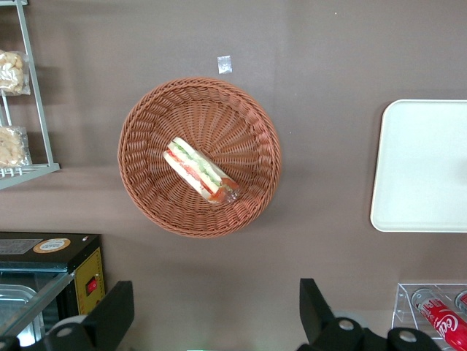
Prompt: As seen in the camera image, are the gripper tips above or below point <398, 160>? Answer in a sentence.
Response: The gripper tips appear below point <398, 160> in the camera image.

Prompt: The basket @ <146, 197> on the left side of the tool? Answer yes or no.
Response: Yes

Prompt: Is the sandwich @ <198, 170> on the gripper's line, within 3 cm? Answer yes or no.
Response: No

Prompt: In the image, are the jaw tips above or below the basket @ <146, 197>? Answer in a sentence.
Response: The jaw tips appear below the basket @ <146, 197> in the image.

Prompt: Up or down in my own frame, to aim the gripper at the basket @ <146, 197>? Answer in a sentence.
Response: In the tool frame, the vertical direction toward the basket @ <146, 197> is down.

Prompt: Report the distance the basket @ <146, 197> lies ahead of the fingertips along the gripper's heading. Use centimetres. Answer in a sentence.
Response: The gripper's remaining advance to be level with the basket @ <146, 197> is 38.1 cm.

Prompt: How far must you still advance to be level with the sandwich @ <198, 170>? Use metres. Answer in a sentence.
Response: Depth-wise, along the approach, the sandwich @ <198, 170> lies in front of the fingers by 0.315 m.

